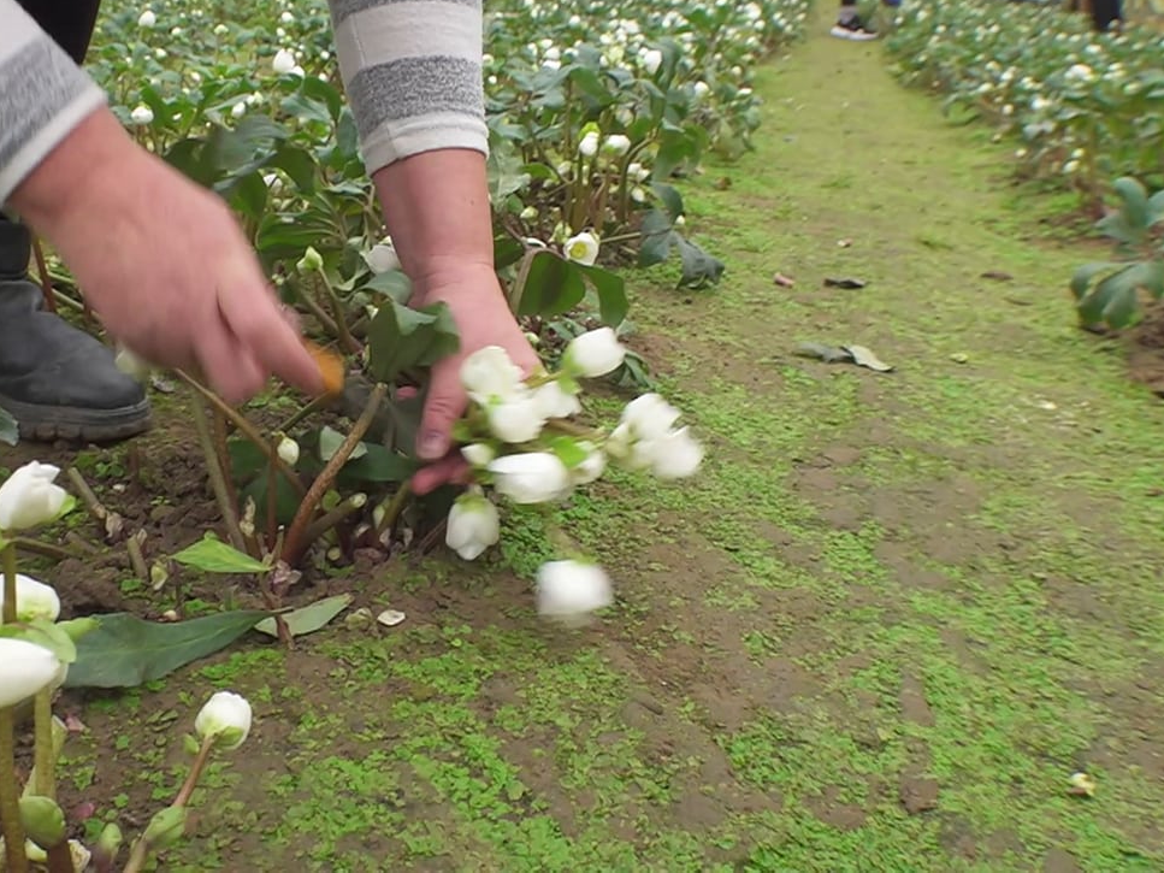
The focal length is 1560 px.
- To grasp the bunch of white flowers near (x=551, y=437), what opening width is needed? A rough figure will do.
- It's about 12 cm across.
- Need depth of the black boot from the camera. A rough figure will do.
- 132 cm or so.
